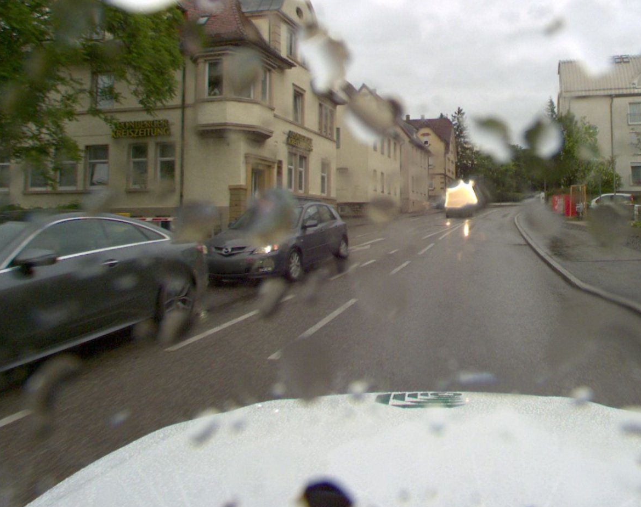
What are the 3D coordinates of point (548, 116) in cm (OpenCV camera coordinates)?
(2686, -1585, 5792)

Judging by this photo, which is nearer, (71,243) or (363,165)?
(71,243)

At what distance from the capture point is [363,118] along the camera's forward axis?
38800mm

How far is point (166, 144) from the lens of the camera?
24.2 m

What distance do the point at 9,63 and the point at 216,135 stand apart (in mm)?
9090

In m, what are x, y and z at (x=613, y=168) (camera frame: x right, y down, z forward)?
(25.96, -7.24, 42.95)

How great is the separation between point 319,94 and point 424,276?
22.1 metres

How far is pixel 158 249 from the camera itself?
21.3 feet

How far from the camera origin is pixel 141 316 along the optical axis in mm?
6325

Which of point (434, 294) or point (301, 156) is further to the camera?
point (301, 156)

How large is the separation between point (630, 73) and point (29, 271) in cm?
5307

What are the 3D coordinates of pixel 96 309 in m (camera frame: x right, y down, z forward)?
(-2.08, 0.49, 5.64)

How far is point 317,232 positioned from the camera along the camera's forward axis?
35.7 ft

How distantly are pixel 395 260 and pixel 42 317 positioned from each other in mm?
8120

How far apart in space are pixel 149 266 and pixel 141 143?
19.7 meters

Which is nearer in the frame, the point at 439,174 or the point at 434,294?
the point at 434,294

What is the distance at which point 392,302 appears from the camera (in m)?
7.63

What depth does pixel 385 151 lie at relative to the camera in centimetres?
4299

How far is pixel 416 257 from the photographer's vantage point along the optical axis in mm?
13037

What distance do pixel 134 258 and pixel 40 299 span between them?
1253mm

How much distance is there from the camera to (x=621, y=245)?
43.8ft

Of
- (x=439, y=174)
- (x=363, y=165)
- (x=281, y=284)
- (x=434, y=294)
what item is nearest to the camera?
(x=434, y=294)

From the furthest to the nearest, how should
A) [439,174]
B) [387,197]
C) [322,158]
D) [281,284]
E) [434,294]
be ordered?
[439,174], [387,197], [322,158], [281,284], [434,294]
